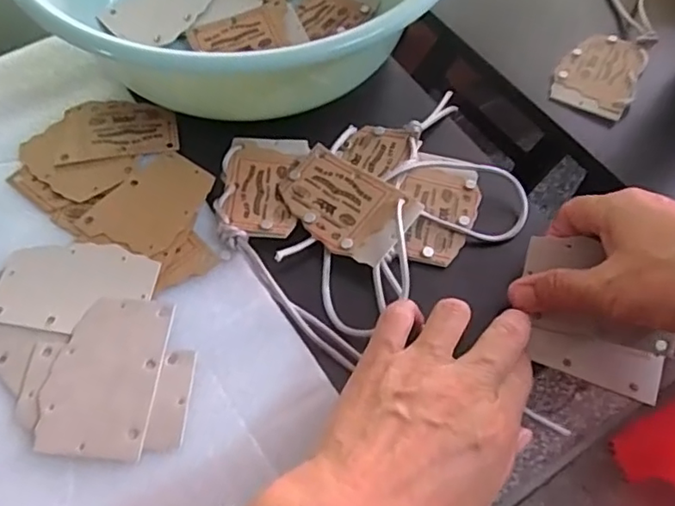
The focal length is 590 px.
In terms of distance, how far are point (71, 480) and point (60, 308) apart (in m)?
0.093

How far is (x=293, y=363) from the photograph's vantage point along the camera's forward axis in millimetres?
319

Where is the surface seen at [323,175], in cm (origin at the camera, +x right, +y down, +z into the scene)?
(-0.9, -5.0, 37.8)

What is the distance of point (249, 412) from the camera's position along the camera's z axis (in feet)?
1.003

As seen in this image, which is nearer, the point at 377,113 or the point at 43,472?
the point at 43,472

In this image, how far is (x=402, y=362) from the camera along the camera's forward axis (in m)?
0.271

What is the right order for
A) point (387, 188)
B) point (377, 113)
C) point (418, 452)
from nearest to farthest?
point (418, 452), point (387, 188), point (377, 113)

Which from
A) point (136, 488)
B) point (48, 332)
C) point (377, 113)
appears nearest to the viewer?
point (136, 488)

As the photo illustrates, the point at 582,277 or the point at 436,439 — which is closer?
the point at 436,439

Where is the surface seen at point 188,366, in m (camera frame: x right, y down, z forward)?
(-0.080, 0.061, 0.316)

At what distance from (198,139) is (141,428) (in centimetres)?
19.6

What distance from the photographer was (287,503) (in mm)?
222

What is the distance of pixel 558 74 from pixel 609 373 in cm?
23.8

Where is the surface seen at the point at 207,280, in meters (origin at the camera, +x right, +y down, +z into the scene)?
(-0.075, 0.016, 0.342)

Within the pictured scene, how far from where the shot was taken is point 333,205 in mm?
367

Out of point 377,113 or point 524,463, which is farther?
point 524,463

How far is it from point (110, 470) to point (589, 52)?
0.442 m

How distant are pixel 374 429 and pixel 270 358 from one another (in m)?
0.090

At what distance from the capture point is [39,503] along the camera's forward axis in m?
0.281

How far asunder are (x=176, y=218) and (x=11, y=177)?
11.5 centimetres

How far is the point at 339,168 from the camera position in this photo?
0.379 meters

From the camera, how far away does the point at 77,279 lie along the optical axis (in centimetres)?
33.5

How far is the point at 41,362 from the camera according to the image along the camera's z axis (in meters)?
0.312
